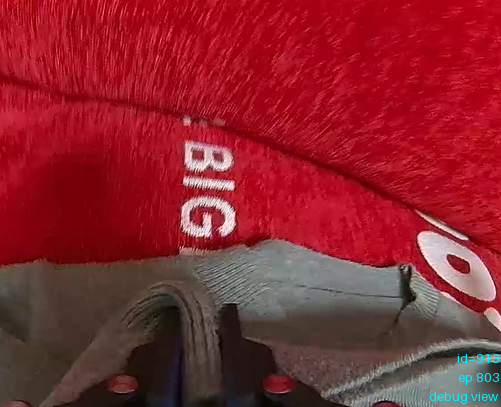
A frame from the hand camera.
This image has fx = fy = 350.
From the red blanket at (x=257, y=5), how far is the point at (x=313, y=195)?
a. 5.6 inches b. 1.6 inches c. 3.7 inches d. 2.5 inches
a

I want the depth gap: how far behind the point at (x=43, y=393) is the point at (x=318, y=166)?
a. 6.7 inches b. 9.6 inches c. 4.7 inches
a

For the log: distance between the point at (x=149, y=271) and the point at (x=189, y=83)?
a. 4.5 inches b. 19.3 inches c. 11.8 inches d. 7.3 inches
a

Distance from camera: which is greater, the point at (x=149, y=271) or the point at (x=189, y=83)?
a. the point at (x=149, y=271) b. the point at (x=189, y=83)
b

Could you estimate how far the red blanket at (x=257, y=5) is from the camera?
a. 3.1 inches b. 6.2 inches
b

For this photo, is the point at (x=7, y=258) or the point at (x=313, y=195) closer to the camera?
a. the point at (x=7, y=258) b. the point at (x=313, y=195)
a

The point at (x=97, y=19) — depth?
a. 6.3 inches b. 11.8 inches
a

